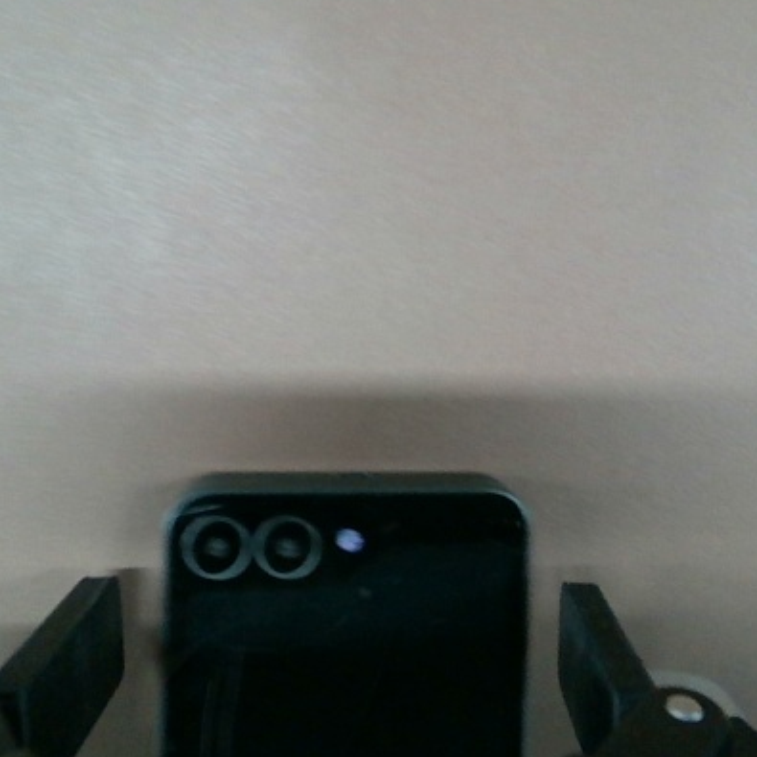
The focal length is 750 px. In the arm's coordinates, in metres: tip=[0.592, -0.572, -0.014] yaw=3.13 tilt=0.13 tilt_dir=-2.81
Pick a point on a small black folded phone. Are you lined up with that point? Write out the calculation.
Small black folded phone: pixel (345, 635)
Going straight down, the gripper lands at: (342, 597)
Error right in the picture ≈ -0.001 m
Error up in the picture ≈ 0.004 m
Picture right, in the arm's axes = (cos(yaw), sin(yaw)) = (cos(3.13), sin(3.13)) = (-1.000, 0.012)
Picture up, in the arm's axes = (-sin(yaw), cos(yaw)) = (-0.012, -1.000)
Move = error right × picture right + error up × picture up = -0.001 × (-1.000, 0.012) + 0.004 × (-0.012, -1.000) = (0.001, -0.004) m
New position = tip + move = (0.592, -0.572) + (0.001, -0.004) = (0.593, -0.576) m
Length of the move = √(0.001² + (-0.004)²) = 0.004 m
Lined up (within 0.02 m)? 0.004 < 0.02, so yes
